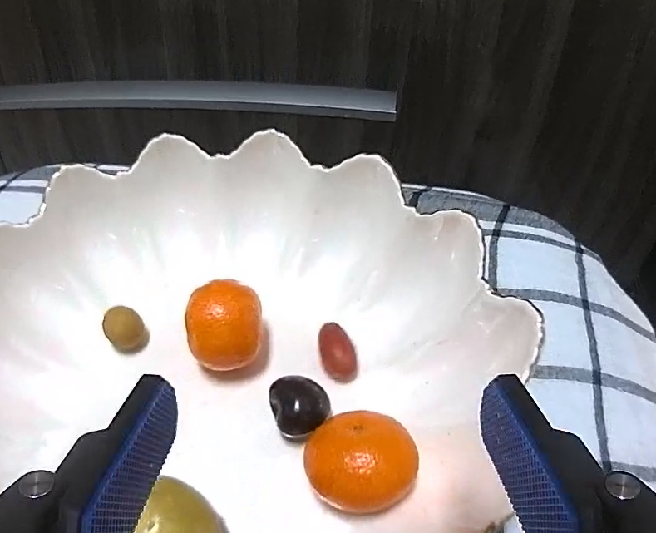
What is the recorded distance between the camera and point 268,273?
11.52 inches

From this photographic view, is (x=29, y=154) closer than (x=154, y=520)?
No

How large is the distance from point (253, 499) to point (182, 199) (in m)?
0.171

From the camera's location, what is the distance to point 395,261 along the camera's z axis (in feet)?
0.874

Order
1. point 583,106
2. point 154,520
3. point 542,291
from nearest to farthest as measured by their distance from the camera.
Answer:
1. point 154,520
2. point 542,291
3. point 583,106

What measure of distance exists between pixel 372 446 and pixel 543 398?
0.113 m

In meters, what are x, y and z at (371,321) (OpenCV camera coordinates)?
(0.023, 0.029, 0.270)

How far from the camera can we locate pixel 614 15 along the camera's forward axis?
0.449 meters

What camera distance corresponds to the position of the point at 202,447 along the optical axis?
226mm

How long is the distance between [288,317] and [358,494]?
0.381 ft

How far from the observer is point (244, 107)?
58.1 cm

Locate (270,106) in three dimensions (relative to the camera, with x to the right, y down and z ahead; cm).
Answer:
(-6.7, -18.6, 57.5)

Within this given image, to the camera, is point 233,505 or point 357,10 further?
point 357,10

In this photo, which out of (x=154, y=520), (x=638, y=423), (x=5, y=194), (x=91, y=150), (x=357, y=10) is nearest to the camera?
(x=154, y=520)

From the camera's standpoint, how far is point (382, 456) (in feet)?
0.618

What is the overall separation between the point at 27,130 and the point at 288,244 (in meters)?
0.559

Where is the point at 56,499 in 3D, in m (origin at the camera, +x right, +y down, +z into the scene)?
(-0.045, 0.039, 0.070)

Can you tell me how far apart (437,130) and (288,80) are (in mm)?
188

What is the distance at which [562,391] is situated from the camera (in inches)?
9.85

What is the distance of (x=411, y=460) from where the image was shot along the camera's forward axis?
0.191 meters

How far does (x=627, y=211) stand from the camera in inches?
25.44

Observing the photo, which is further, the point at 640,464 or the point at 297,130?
the point at 297,130

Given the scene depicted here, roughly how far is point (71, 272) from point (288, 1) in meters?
0.376
